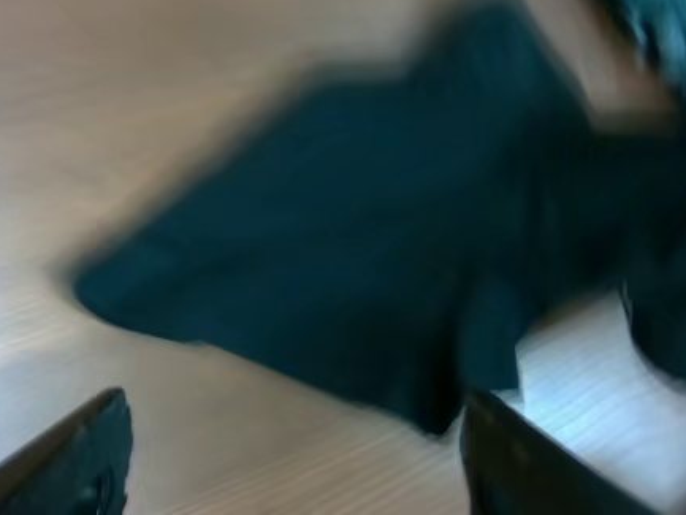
Operator: To center the gripper on the garment at pixel (428, 206), go left or right?
Robot: right
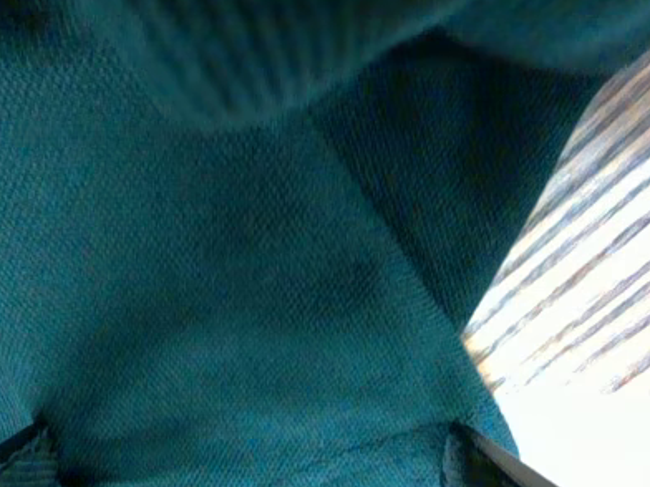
Operator: To center the gripper on the garment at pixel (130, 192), go left or right?
Robot: left
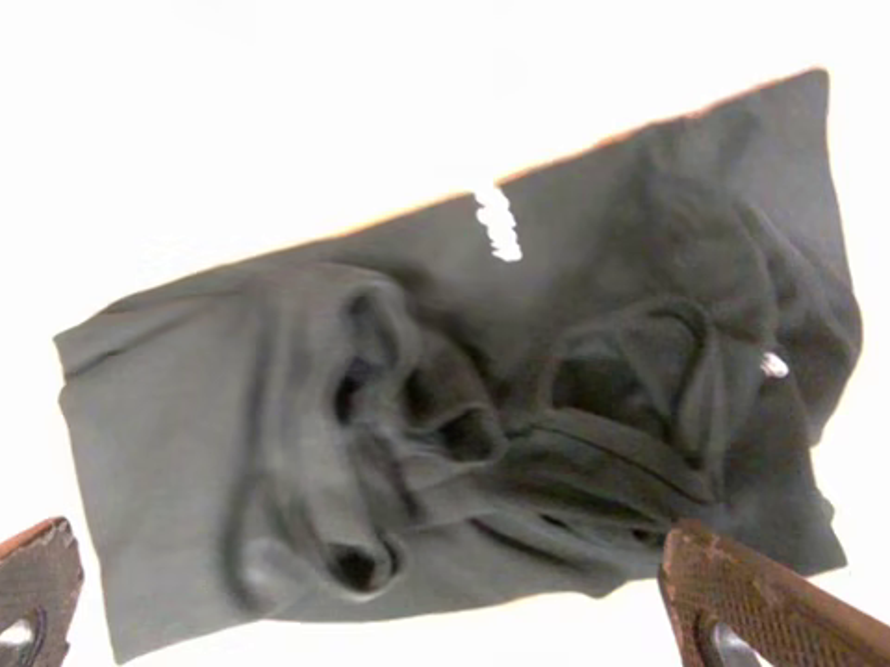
Operator: To center the gripper on the garment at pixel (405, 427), go left or right?
Robot: right
